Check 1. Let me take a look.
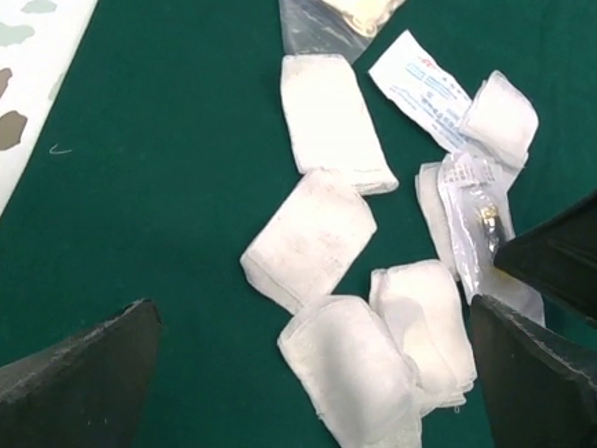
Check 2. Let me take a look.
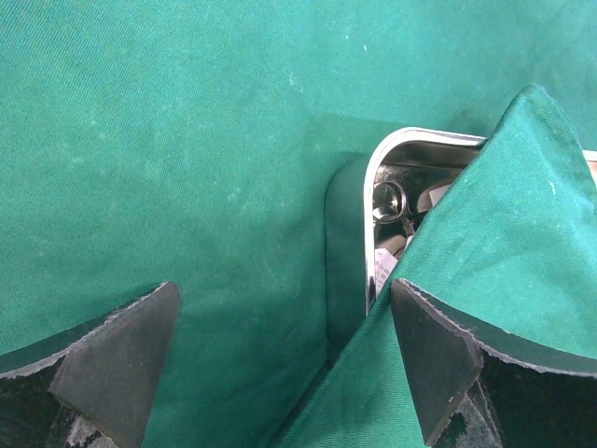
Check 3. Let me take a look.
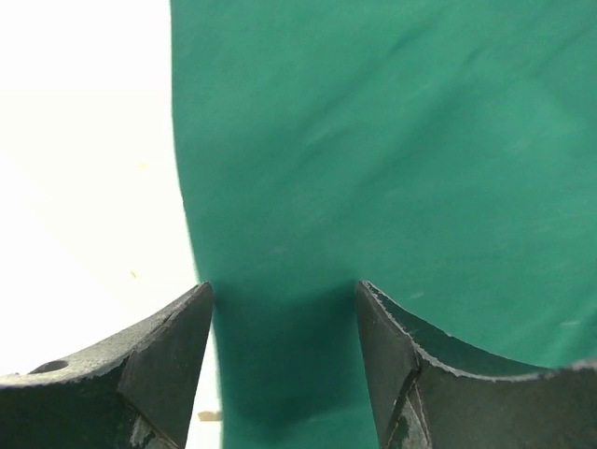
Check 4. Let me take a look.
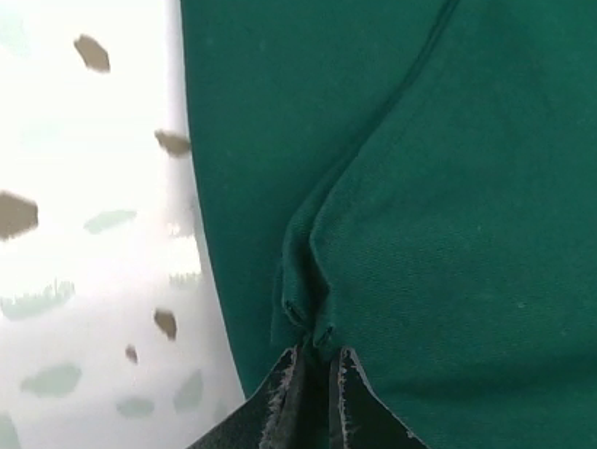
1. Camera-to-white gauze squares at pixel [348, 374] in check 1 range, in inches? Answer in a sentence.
Along the camera's viewing axis, the white gauze squares at pixel [348, 374] in check 1 is 9.5 in out.
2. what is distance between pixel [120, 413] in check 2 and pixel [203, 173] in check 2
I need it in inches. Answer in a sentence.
In the real scene, pixel [120, 413] in check 2 and pixel [203, 173] in check 2 are separated by 3.9 in, point to point.
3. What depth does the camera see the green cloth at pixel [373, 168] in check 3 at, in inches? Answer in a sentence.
The distance between the lens and the green cloth at pixel [373, 168] in check 3 is 7.4 in.
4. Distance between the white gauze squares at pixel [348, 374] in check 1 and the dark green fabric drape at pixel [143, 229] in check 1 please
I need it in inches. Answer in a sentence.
The segment joining the white gauze squares at pixel [348, 374] in check 1 and the dark green fabric drape at pixel [143, 229] in check 1 has a length of 4.5 in.
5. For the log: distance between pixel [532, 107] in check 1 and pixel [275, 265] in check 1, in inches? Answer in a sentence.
Pixel [532, 107] in check 1 and pixel [275, 265] in check 1 are 9.0 in apart.
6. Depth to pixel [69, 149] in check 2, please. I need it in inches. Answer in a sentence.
Along the camera's viewing axis, pixel [69, 149] in check 2 is 5.5 in out.
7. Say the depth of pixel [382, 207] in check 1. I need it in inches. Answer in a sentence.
In camera coordinates, pixel [382, 207] in check 1 has a depth of 11.7 in.
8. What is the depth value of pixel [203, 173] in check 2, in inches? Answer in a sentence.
From the lens, pixel [203, 173] in check 2 is about 6.4 in away.
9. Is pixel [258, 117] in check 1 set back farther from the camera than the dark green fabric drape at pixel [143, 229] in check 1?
yes
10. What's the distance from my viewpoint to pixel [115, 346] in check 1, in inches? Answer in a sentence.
From where the picture was taken, pixel [115, 346] in check 1 is about 4.9 in away.
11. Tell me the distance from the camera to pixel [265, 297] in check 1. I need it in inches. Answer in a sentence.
The z-distance from the camera to pixel [265, 297] in check 1 is 10.2 in.
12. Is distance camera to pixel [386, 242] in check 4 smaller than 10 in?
yes
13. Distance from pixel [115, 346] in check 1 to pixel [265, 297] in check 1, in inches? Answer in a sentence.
The distance separating pixel [265, 297] in check 1 and pixel [115, 346] in check 1 is roughly 5.5 in.
